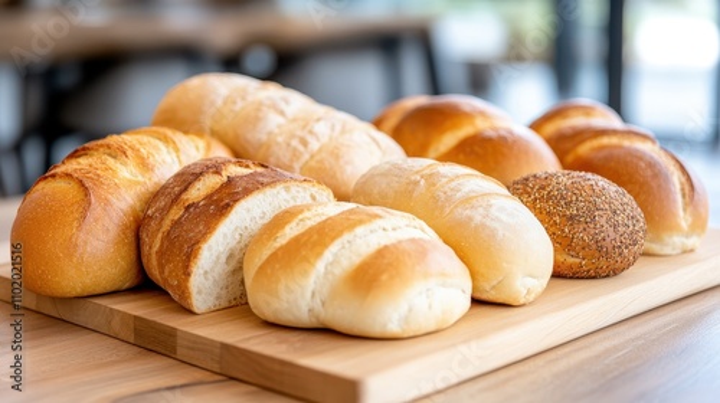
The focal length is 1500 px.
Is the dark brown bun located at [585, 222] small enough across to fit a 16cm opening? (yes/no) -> yes
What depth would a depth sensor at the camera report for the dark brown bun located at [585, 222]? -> 109.6cm
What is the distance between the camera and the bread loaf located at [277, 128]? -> 124.2cm
